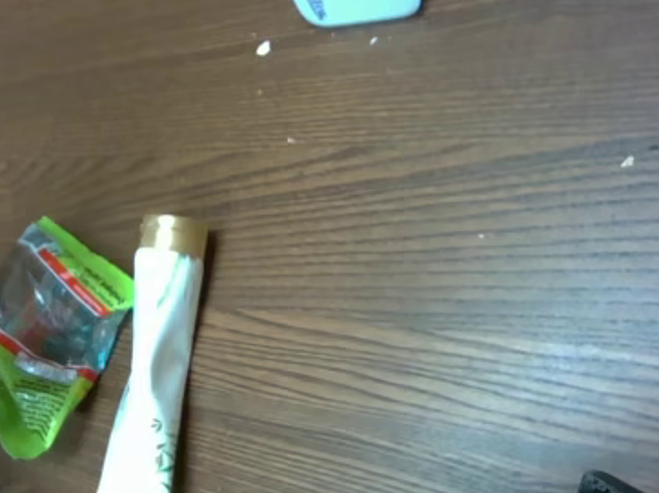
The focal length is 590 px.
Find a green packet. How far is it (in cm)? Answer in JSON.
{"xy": [66, 291], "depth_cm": 46.0}
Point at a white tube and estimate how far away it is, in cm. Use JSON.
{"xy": [168, 259], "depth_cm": 40.7}
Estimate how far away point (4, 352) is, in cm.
44.9
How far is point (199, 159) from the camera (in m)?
0.468
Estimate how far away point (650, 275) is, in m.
0.311
